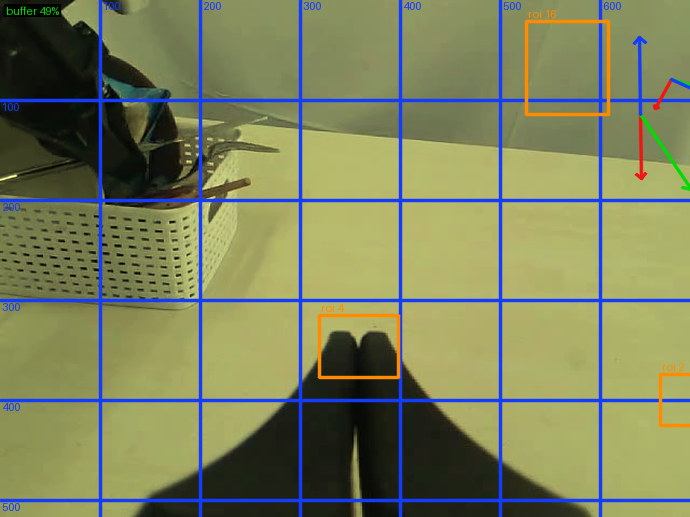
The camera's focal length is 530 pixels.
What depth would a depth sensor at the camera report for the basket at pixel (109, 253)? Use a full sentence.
Measured from the camera, the basket at pixel (109, 253) is 38.1 cm away.
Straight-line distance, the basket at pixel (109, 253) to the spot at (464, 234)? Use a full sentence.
From the basket at pixel (109, 253) to the spot at (464, 234) it is 31.8 cm.
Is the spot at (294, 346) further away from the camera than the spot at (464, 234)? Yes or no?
no
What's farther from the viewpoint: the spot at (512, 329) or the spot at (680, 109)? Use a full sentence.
Comparing the spot at (512, 329) with the spot at (680, 109), the object at greater depth is the spot at (680, 109).
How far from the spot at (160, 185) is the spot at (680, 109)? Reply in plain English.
Straight-line distance, the spot at (680, 109) to the spot at (160, 185): 83.5 cm.
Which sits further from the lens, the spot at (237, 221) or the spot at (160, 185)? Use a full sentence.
Between the spot at (160, 185) and the spot at (237, 221), the greater distance from the camera belongs to the spot at (237, 221).
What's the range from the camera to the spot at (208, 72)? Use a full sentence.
The camera sees the spot at (208, 72) at a depth of 103.2 cm.
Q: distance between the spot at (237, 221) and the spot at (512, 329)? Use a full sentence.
The estimated distance from the spot at (512, 329) to the spot at (237, 221) is 27.2 cm.
